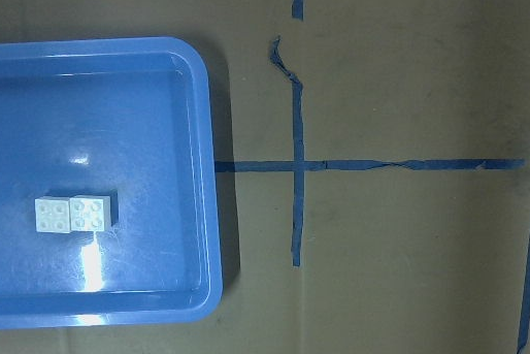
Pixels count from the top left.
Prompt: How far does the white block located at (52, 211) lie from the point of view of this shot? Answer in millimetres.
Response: About 457 millimetres

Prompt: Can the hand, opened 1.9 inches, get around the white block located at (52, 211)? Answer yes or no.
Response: Yes

